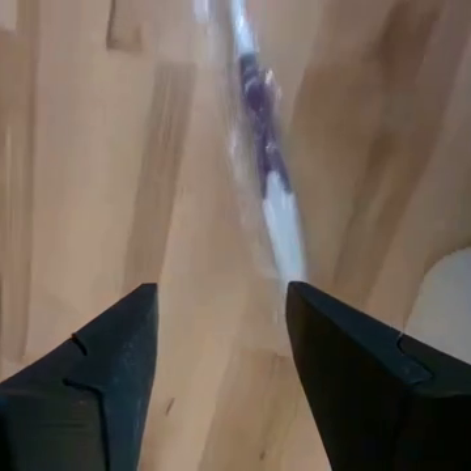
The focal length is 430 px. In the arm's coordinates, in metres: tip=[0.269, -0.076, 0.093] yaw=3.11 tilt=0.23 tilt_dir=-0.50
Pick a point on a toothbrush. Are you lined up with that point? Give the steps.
Toothbrush: at (281, 220)
Spot straight below the gripper: (255, 220)
Offset right in the picture ≈ 0.012 m
Offset up in the picture ≈ 0.001 m
Picture right, in the arm's axes = (cos(yaw), sin(yaw)) = (cos(3.11), sin(3.11)) = (-1.000, 0.032)
Picture up, in the arm's axes = (-sin(yaw), cos(yaw)) = (-0.032, -1.000)
Move = offset right × picture right + offset up × picture up = 0.012 × (-1.000, 0.032) + 0.001 × (-0.032, -1.000) = (-0.012, -0.001) m
Goal = tip + move = (0.269, -0.076) + (-0.012, -0.001) = (0.257, -0.077) m
Distance to move = √((-0.012)² + (-0.001)²) = 0.012 m
Lined up (within 0.02 m)? 0.012 < 0.02, so yes
